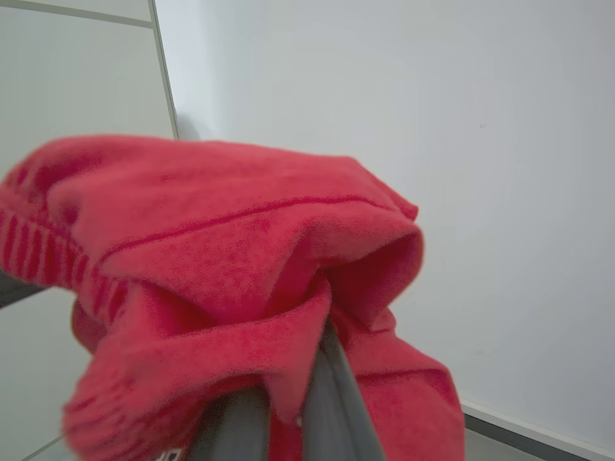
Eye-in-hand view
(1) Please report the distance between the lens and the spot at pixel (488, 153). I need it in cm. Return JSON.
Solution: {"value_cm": 52.0}
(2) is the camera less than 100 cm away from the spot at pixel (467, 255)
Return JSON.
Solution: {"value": true}
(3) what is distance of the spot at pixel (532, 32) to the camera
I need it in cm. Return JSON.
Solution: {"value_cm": 44.4}
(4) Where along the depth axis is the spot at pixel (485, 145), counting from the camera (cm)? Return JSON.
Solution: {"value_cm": 51.9}
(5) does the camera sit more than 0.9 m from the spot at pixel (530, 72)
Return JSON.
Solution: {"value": false}
